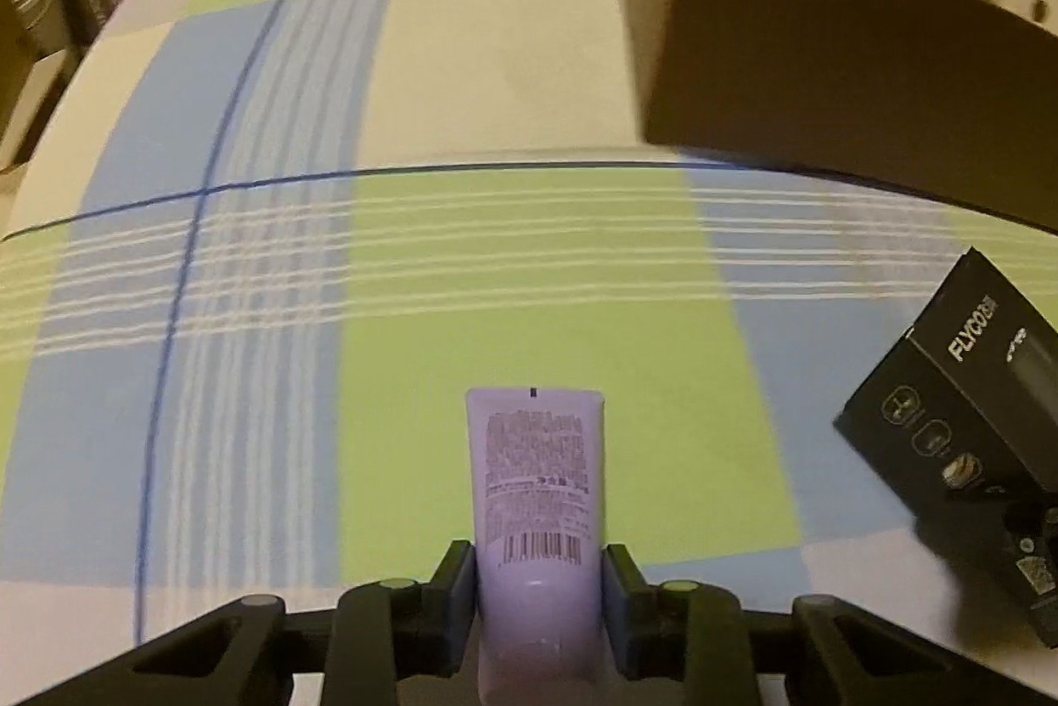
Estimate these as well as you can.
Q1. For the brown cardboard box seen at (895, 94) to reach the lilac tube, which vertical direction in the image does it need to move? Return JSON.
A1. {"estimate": "down"}

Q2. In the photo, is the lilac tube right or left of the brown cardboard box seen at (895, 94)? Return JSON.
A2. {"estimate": "left"}

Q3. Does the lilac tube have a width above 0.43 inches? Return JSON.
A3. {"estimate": true}

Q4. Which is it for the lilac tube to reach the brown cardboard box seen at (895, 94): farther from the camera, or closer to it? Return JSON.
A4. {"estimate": "farther"}

